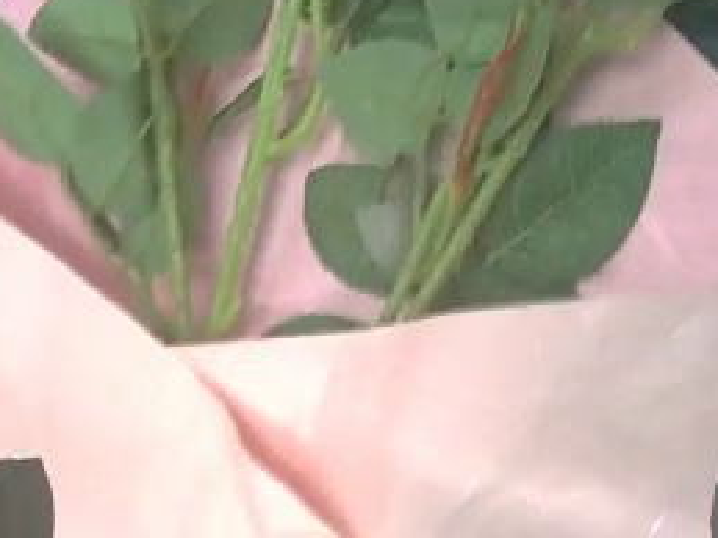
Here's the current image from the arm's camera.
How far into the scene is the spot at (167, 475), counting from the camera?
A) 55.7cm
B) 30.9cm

B

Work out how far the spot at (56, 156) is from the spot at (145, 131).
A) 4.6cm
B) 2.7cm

B

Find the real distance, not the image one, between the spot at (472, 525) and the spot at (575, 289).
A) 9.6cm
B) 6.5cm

B

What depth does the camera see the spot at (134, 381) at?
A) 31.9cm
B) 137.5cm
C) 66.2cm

A

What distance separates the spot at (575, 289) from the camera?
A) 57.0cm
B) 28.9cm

B

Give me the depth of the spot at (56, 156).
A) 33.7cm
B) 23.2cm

A

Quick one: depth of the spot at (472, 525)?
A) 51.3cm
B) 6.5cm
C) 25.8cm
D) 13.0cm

C

